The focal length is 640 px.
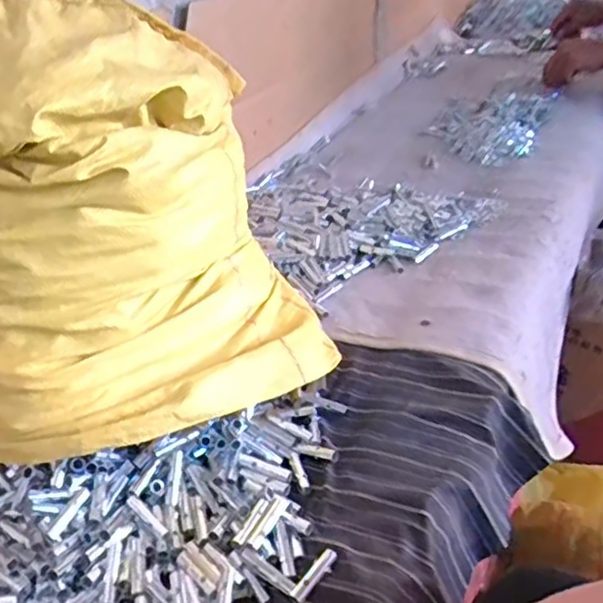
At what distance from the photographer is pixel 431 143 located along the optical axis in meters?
1.17

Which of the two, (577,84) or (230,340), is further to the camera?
(577,84)

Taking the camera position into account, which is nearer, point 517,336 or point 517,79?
point 517,336

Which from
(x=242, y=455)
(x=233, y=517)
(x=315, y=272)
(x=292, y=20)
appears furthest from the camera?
(x=292, y=20)

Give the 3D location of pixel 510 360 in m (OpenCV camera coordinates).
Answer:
(0.209, 0.060, 0.654)

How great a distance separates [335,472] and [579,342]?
63.0 cm

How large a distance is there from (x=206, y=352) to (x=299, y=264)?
26.0 centimetres

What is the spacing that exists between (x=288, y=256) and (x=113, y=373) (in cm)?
34.5

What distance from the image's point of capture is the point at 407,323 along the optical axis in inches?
27.94

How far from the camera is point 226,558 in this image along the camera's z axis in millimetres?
458

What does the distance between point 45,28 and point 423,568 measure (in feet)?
1.56

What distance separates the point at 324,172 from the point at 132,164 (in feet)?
2.13

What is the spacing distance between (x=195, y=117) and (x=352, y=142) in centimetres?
74.2

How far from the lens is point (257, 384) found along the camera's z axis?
0.57 metres

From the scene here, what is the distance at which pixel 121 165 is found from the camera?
457 millimetres

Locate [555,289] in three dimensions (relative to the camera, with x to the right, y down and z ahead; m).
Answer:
(0.341, -0.016, 0.880)

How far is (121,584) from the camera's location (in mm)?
435

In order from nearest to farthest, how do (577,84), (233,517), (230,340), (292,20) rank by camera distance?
(233,517) < (230,340) < (292,20) < (577,84)

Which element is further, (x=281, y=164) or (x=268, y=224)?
(x=281, y=164)

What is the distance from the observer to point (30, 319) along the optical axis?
0.48 meters

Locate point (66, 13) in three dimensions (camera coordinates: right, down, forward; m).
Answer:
(-0.177, -0.217, 0.481)

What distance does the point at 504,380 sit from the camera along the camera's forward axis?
636mm

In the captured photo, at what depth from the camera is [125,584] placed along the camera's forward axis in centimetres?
43.5
